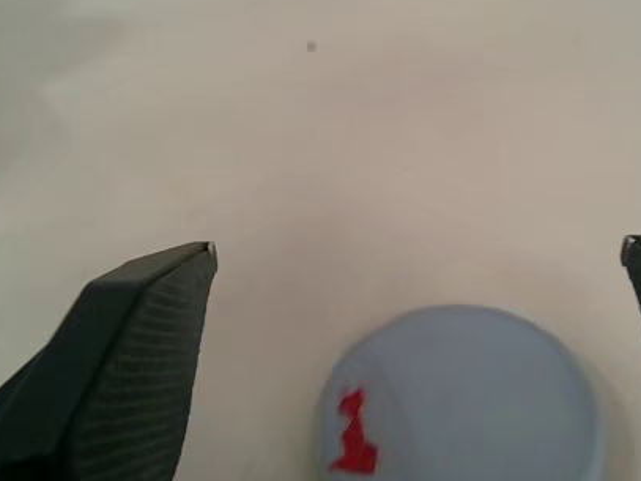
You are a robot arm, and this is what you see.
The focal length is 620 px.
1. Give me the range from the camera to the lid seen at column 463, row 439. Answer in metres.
Approximately 0.112 metres.
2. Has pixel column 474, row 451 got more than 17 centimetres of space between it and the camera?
No.
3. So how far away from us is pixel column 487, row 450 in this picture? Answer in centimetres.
Approximately 11.0 centimetres.
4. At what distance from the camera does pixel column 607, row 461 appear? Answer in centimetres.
Approximately 11.4 centimetres.
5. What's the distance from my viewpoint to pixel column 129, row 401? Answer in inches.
Approximately 2.8 inches.
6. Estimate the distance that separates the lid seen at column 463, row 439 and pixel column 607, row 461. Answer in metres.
Approximately 0.029 metres.
